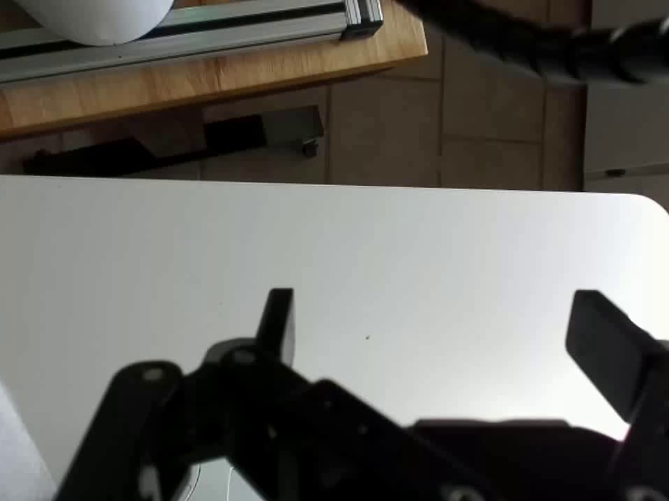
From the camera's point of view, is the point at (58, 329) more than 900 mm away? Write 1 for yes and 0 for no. 0
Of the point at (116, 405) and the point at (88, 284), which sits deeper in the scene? the point at (88, 284)
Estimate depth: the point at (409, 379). 480 mm
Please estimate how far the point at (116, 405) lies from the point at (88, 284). 366 mm
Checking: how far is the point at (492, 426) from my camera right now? 96 mm
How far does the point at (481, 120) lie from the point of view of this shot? 1367 mm
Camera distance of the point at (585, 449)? 90 mm
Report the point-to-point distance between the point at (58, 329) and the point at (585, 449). 429 mm
